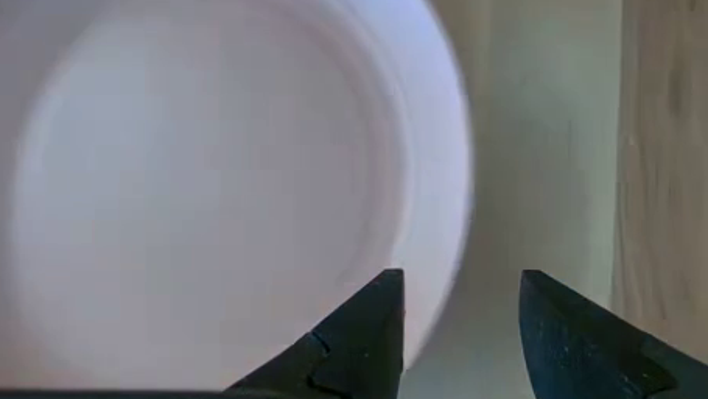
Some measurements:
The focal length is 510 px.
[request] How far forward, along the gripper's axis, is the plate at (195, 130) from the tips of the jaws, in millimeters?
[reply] 79
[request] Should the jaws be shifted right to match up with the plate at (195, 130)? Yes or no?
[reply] no
